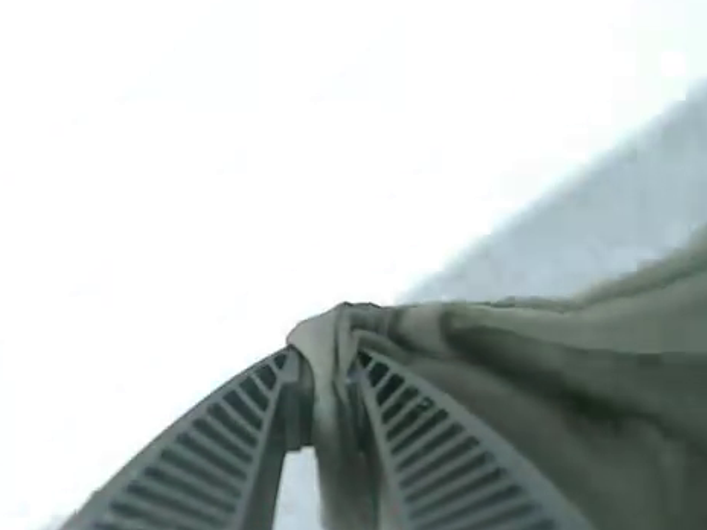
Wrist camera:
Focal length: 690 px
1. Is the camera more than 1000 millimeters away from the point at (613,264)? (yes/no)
No
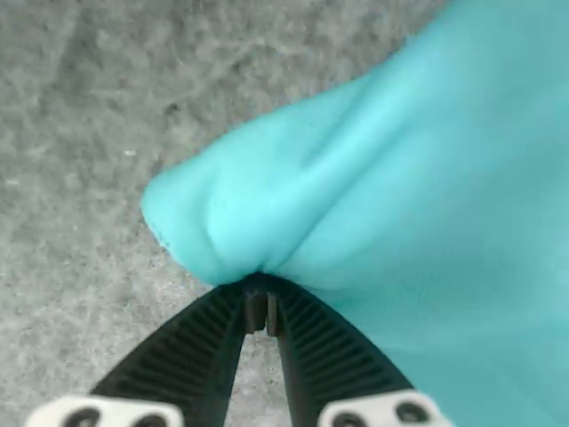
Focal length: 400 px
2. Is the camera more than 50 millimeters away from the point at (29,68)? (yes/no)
Yes
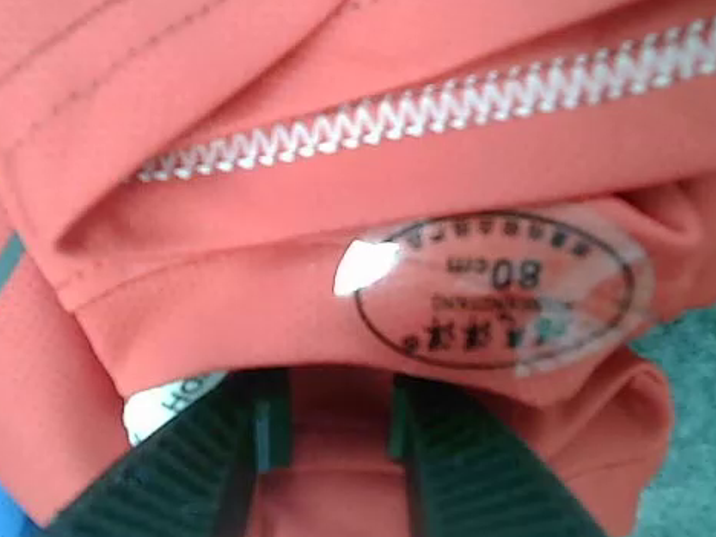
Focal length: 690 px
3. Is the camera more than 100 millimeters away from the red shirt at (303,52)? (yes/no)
No
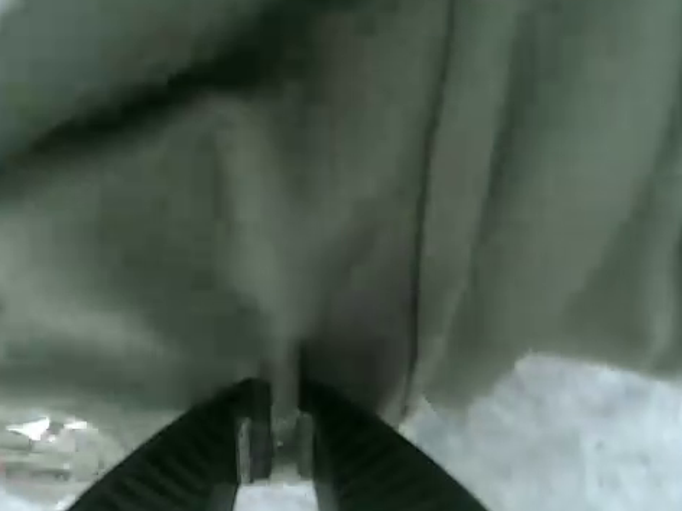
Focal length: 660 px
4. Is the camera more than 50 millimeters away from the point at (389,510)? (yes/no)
Yes
